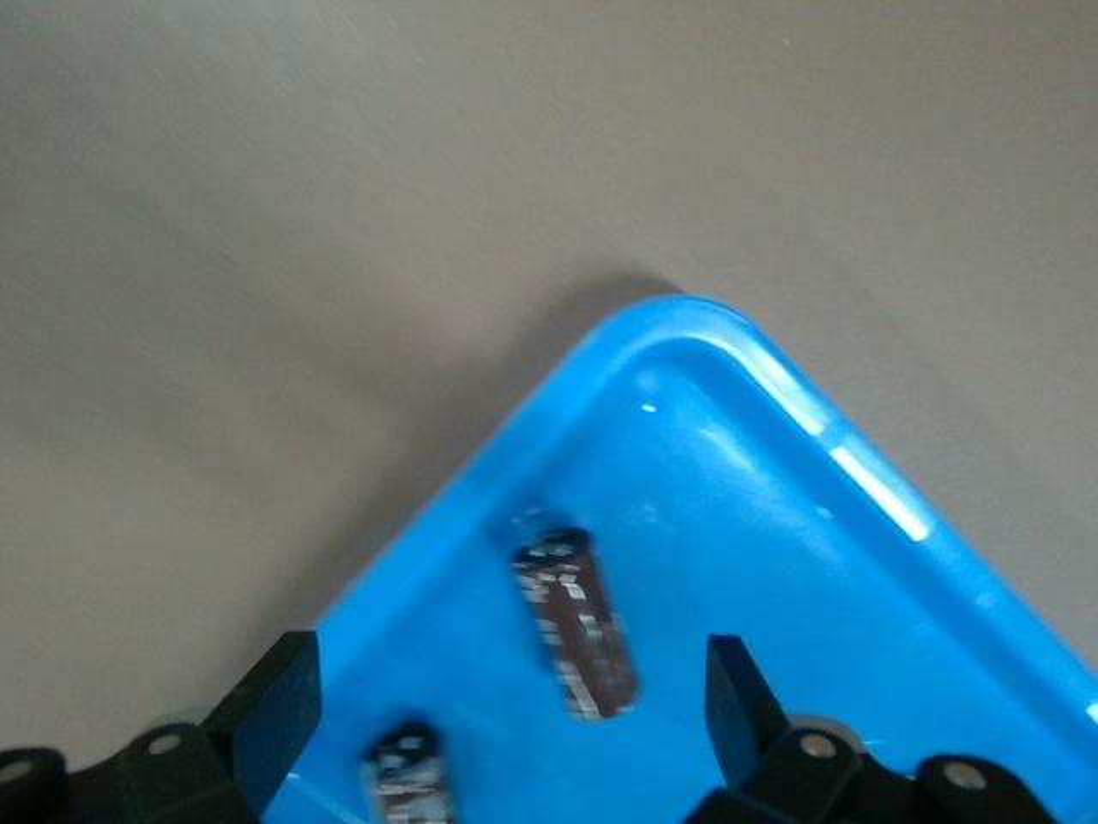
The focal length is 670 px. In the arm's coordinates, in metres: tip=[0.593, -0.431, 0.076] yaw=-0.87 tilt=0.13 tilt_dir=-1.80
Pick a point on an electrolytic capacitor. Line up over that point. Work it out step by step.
Electrolytic capacitor: pixel (555, 567)
Going straight down, the gripper lands at: (509, 565)
Error right in the image ≈ 0.015 m
Error up in the image ≈ 0.003 m
Image right, in the arm's axes = (cos(yaw), sin(yaw)) = (cos(-0.87), sin(-0.87)) = (0.645, -0.764)
Image up, in the arm's axes = (-sin(yaw), cos(yaw)) = (0.764, 0.645)
Move = error right · image right + error up · image up = 0.015 · (0.645, -0.764) + 0.003 · (0.764, 0.645) = (0.012, -0.010) m
New position = tip + move = (0.593, -0.431) + (0.012, -0.010) = (0.605, -0.441) m
Length of the move = √(0.012² + (-0.010)²) = 0.016 m
Lined up before the move (within 0.02 m)? 0.016 < 0.02, so yes
